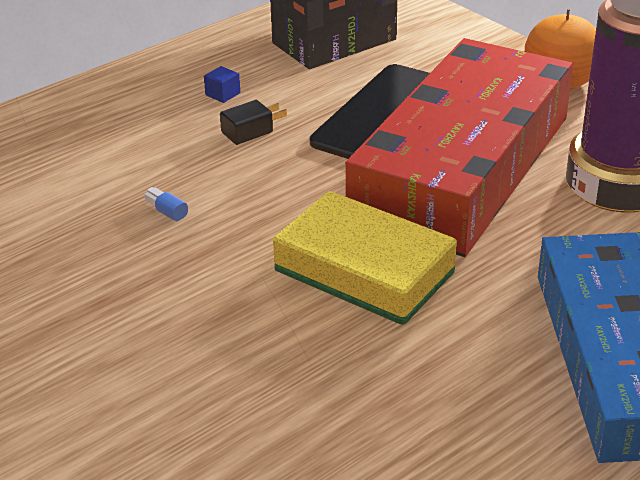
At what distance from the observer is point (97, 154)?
99.6 cm

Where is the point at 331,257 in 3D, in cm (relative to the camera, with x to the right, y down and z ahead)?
(0.8, 1.2, 82.7)

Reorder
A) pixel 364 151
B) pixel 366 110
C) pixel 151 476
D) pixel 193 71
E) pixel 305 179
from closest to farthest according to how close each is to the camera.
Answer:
pixel 151 476 → pixel 364 151 → pixel 305 179 → pixel 366 110 → pixel 193 71

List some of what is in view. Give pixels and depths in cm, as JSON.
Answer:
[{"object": "plug", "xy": [166, 203], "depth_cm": 91.3}, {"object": "sponge", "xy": [365, 256], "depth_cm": 82.8}]

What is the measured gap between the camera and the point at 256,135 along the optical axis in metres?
1.007

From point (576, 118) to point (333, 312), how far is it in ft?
1.091

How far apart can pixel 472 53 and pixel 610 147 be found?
0.175m

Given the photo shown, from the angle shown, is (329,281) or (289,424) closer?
(289,424)

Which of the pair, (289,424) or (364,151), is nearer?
(289,424)

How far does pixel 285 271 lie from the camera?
858 mm

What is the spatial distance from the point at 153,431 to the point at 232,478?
0.065m

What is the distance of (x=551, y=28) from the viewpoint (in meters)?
1.032

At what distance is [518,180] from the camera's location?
94.3cm

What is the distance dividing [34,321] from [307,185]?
25.1 centimetres

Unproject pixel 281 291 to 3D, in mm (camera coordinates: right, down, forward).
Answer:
(-28, 37, 847)

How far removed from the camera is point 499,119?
36.30 inches

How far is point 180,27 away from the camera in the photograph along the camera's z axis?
9.067 ft

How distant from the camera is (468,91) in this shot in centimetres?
95.7
